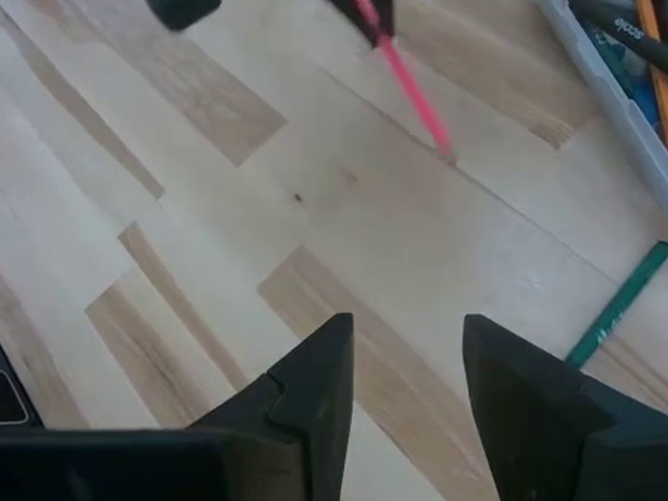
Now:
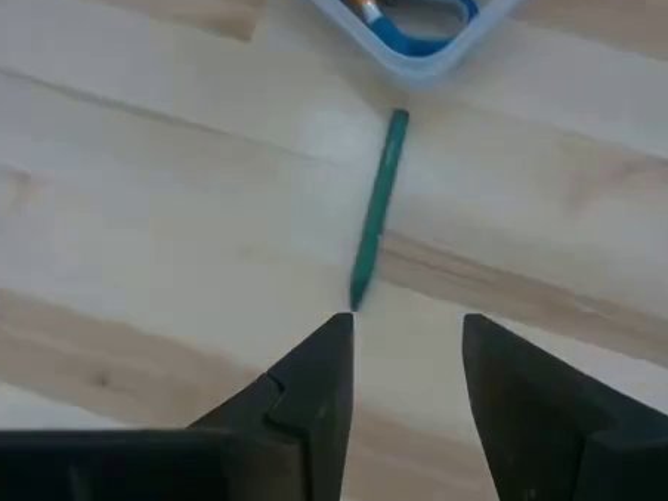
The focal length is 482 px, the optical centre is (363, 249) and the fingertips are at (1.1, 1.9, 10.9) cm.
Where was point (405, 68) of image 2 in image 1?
out of view
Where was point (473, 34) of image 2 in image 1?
out of view
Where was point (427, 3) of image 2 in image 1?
out of view
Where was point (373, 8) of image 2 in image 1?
out of view
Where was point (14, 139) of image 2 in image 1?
[358, 151]
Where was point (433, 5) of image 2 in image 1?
out of view
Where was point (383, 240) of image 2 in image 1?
[607, 340]
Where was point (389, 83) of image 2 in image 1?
[667, 217]
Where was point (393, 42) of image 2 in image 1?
out of view
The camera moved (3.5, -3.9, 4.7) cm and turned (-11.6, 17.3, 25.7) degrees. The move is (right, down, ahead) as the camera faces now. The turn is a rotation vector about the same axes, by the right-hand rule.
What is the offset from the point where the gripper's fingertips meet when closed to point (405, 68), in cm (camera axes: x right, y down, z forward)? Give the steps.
Match in image 1: out of view, so can't triangulate
Depth ≈ 18.4 cm
Right of the camera = (x - centre x) · depth / focal length = (405 - 363) · 18.4 / 482 = 1.6 cm
Down from the camera = (y - centre y) · depth / focal length = (68 - 249) · 18.4 / 482 = -6.9 cm
Offset = (right, down, depth) - fingertips = (1.6, -6.9, 18.4) - (1.1, 1.9, 10.9) = (0.5, -8.8, 7.5) cm
Is that point where the fingertips would close? no
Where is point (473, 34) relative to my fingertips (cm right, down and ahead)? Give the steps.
Match in image 1: out of view, so can't triangulate
Depth ≈ 18.3 cm
Right of the camera = (x - centre x) · depth / focal length = (473 - 363) · 18.3 / 482 = 4.2 cm
Down from the camera = (y - centre y) · depth / focal length = (34 - 249) · 18.3 / 482 = -8.2 cm
Offset = (right, down, depth) - fingertips = (4.2, -8.2, 18.3) - (1.1, 1.9, 10.9) = (3.1, -10.1, 7.4) cm
Is that point where the fingertips would close? no
